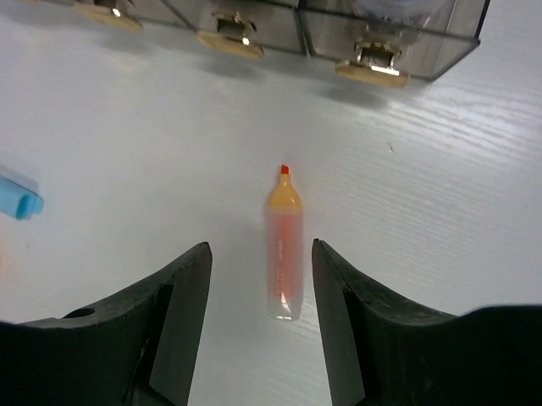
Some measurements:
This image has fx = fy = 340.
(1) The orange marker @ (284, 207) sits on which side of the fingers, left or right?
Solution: right
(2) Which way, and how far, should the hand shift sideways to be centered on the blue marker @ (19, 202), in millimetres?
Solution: left 185
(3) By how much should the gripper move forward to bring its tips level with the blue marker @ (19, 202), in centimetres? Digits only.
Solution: 8.2
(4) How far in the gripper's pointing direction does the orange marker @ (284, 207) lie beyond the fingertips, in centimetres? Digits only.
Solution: 5.7
